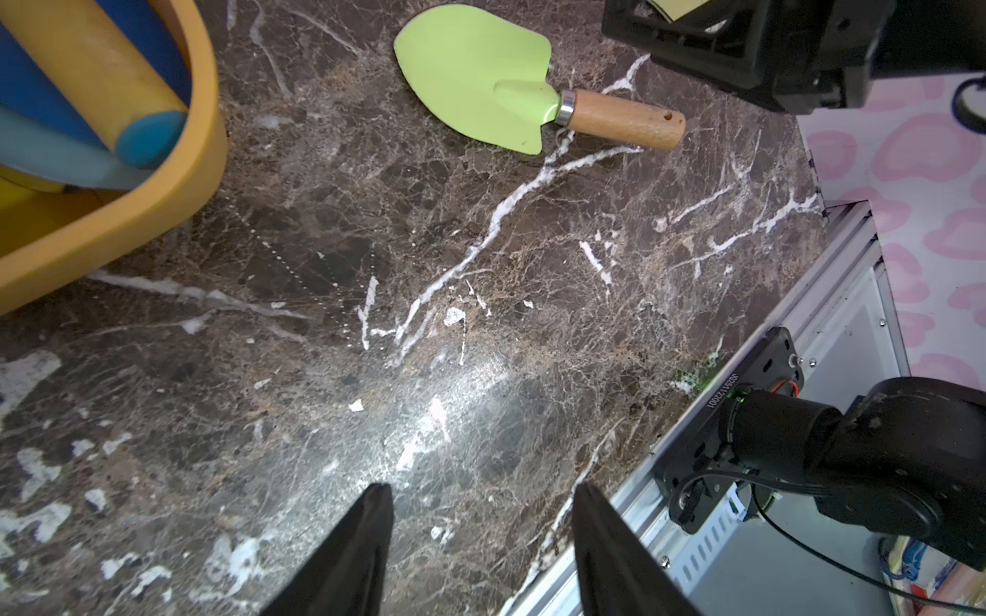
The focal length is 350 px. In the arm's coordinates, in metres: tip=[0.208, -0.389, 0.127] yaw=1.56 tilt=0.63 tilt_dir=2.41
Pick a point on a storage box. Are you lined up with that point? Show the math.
Storage box: pixel (133, 224)
Spot straight below the gripper: (398, 399)
Offset right in the picture ≈ -0.092 m
Offset up in the picture ≈ 0.075 m
Picture right, in the arm's axes = (cos(yaw), sin(yaw)) = (cos(1.56), sin(1.56)) = (0.011, 1.000)
Picture up, in the arm's axes = (-sin(yaw), cos(yaw)) = (-1.000, 0.011)
Move = offset right × picture right + offset up × picture up = -0.092 × (0.011, 1.000) + 0.075 × (-1.000, 0.011) = (-0.076, -0.091) m
Goal = tip + move = (0.208, -0.389) + (-0.076, -0.091) = (0.132, -0.480) m
Distance to move = √((-0.076)² + (-0.091)²) = 0.119 m
Lined up (within 0.02 m)? 0.119 ≥ 0.02, so no
